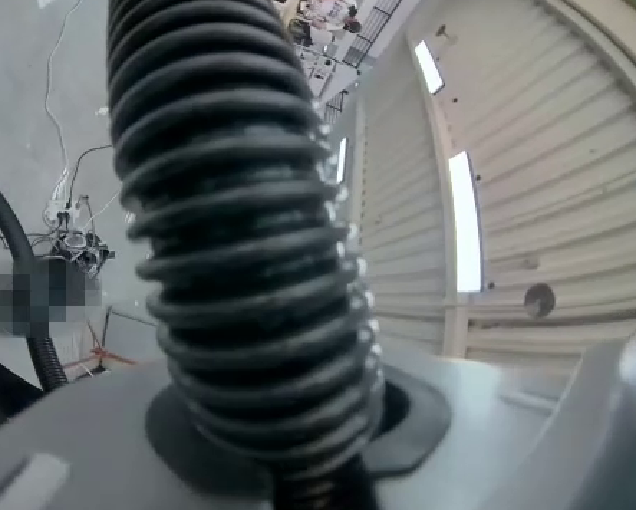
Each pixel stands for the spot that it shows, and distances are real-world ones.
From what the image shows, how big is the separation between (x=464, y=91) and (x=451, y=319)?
2.207 metres

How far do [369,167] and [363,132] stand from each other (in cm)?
87.3

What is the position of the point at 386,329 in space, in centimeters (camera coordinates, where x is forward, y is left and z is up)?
(250.6, -81.4, -88.1)

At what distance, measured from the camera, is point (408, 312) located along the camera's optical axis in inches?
88.54

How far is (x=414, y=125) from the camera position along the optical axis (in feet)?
7.942

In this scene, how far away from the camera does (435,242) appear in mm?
2045

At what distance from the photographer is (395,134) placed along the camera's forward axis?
2.785m

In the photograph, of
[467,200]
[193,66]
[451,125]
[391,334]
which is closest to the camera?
[193,66]

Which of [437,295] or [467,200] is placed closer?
[467,200]

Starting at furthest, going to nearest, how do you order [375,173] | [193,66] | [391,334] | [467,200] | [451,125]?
[375,173]
[391,334]
[451,125]
[467,200]
[193,66]

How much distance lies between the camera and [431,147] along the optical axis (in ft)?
7.084

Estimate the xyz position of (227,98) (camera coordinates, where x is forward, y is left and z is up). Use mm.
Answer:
(68, 35, 62)

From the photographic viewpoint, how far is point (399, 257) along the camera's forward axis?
2.512 m

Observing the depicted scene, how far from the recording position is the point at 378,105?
127.83 inches

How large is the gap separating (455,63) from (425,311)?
2692 mm

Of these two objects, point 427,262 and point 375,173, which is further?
point 375,173

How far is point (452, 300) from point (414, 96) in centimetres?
259.0

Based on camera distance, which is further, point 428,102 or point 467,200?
point 428,102

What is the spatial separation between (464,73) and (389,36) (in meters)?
2.524

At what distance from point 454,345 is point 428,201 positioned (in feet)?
4.623

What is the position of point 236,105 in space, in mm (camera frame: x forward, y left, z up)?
(69, 31, 59)

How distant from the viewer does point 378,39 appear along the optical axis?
3.003 m

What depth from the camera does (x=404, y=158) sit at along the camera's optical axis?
102.05 inches
